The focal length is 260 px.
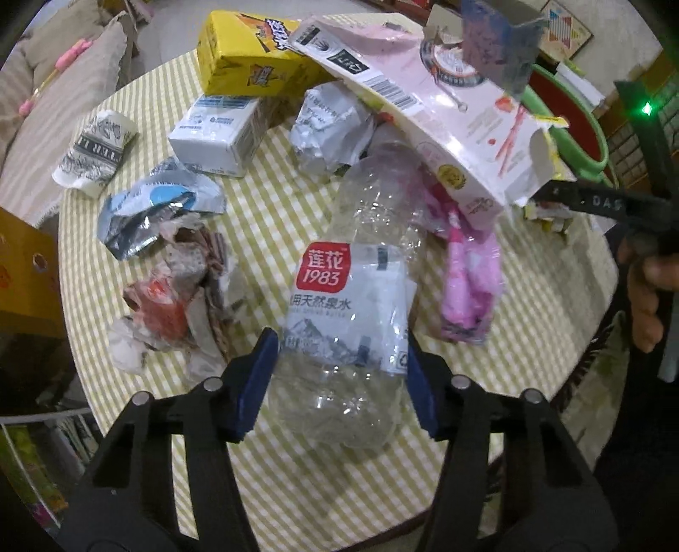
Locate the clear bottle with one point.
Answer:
[361, 306]

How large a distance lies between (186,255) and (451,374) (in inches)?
5.21

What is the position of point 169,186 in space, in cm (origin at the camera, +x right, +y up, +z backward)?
(-11.0, 5.2, -13.8)

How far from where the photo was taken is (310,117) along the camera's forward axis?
0.493 feet

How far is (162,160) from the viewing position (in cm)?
19.1

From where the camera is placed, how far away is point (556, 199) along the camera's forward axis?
15.1 cm

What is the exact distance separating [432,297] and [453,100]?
126 millimetres

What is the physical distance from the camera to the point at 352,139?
16.2 cm

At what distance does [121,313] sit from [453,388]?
0.23 meters

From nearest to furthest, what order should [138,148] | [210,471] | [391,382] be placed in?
[210,471] < [391,382] < [138,148]

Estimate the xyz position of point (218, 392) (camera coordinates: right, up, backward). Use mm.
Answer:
(-38, -41, -71)

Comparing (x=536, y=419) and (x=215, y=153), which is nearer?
(x=536, y=419)

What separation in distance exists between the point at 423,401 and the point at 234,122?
0.615ft

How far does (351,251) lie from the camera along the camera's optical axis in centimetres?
12.4

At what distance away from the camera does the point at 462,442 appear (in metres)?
0.05

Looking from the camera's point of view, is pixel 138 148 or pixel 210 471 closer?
pixel 210 471

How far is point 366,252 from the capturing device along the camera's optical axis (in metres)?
0.12

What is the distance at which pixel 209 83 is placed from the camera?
120mm
